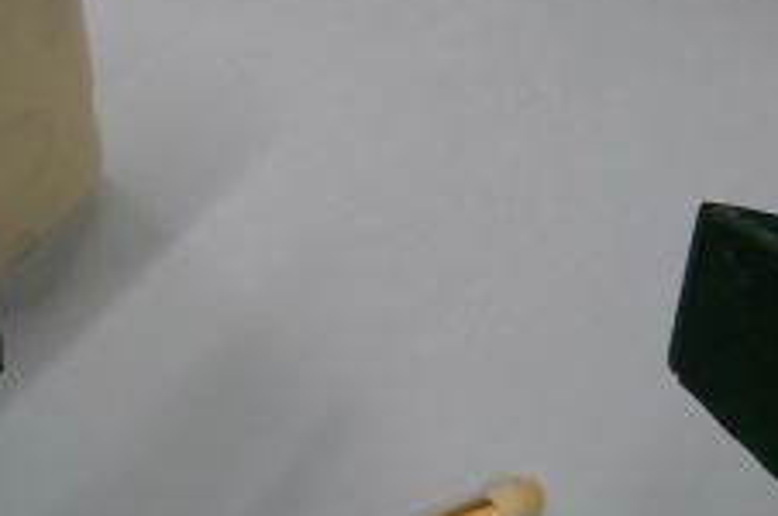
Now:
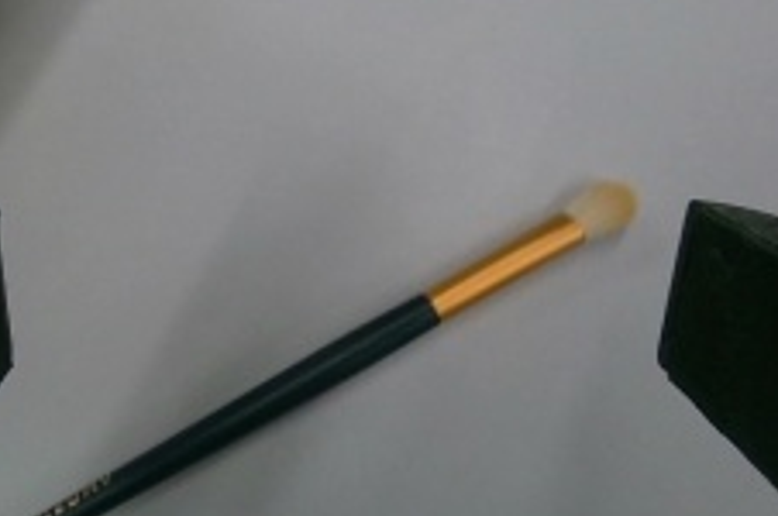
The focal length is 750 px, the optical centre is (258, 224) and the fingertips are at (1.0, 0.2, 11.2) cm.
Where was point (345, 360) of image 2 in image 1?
out of view
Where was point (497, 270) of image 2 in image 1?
out of view
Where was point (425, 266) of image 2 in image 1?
out of view
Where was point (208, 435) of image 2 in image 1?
out of view
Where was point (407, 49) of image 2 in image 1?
[373, 351]
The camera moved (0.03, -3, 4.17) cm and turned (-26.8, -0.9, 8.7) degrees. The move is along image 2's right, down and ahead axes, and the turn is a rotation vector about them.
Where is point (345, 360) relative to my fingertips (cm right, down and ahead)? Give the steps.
Same point in image 1: out of view, so can't triangulate
Estimated depth ≈ 14.9 cm
Right of the camera = (x − centre x) × depth ÷ focal length = (345 − 258) × 14.9 ÷ 750 = 1.7 cm
Down from the camera = (y − centre y) × depth ÷ focal length = (360 − 224) × 14.9 ÷ 750 = 2.7 cm
Offset = (right, down, depth) − fingertips = (1.7, 2.7, 14.9) − (1.0, 0.2, 11.2) = (0.7, 2.5, 3.7) cm
Between the fingers? no
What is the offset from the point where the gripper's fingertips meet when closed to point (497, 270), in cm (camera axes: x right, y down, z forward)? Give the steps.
Same point in image 1: out of view, so can't triangulate
Estimated depth ≈ 15.1 cm
Right of the camera = (x − centre x) × depth ÷ focal length = (497 − 258) × 15.1 ÷ 750 = 4.8 cm
Down from the camera = (y − centre y) × depth ÷ focal length = (270 − 224) × 15.1 ÷ 750 = 0.9 cm
Offset = (right, down, depth) − fingertips = (4.8, 0.9, 15.1) − (1.0, 0.2, 11.2) = (3.8, 0.7, 3.9) cm
Between the fingers? no
